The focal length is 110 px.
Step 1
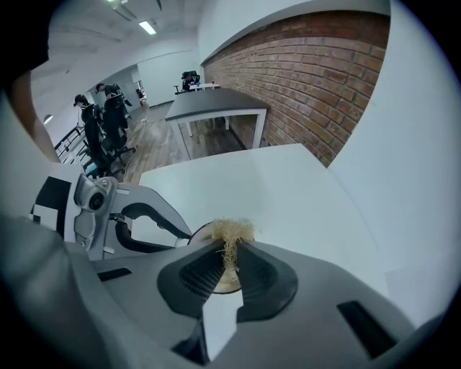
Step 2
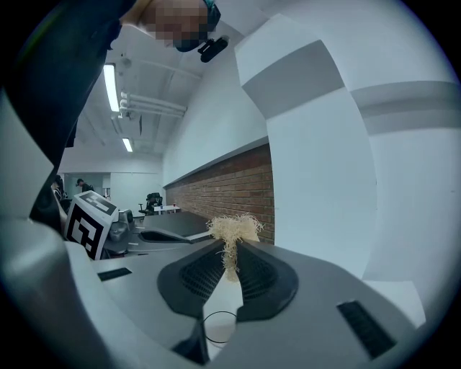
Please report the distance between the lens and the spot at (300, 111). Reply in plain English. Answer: 0.356 m, roughly.
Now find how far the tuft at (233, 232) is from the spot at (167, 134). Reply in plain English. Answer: Just about 3.797 m.
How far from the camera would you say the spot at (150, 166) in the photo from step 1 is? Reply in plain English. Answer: Somewhere near 1.224 m.
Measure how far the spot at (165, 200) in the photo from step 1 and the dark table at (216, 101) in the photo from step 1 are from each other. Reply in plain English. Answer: Straight line: 0.875 m.
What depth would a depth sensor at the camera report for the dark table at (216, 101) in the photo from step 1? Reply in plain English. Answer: 0.745 m, roughly.
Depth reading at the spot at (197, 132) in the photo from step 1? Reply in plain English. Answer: That's 1.687 m.
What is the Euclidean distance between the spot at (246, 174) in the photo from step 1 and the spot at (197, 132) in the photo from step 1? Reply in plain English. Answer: I get 1.771 m.
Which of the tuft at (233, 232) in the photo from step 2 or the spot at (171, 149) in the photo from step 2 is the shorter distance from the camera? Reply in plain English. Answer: Going with the tuft at (233, 232) in the photo from step 2.
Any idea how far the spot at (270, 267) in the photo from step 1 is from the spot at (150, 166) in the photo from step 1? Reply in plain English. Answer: They're about 1.647 m apart.
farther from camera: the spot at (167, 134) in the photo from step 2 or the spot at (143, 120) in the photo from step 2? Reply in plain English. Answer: Probably the spot at (167, 134) in the photo from step 2.
